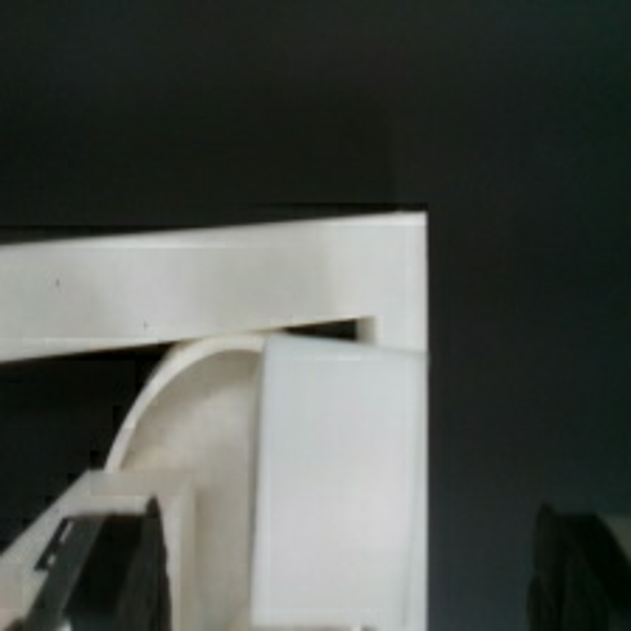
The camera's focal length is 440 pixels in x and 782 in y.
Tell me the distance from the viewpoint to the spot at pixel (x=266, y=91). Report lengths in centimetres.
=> Seen from the camera, the spot at pixel (x=266, y=91) lies at a depth of 17.9 centimetres.
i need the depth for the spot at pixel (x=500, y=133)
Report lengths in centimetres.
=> The estimated depth of the spot at pixel (x=500, y=133) from the camera is 20.0 centimetres.
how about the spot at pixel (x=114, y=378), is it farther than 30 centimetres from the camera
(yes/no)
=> No.
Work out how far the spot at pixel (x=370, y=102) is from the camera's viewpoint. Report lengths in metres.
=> Along the camera's viewing axis, the spot at pixel (x=370, y=102) is 0.187 metres out.
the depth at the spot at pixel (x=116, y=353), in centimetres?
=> The depth of the spot at pixel (x=116, y=353) is 17.7 centimetres.
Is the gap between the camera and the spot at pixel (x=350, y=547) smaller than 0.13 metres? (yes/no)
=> Yes.
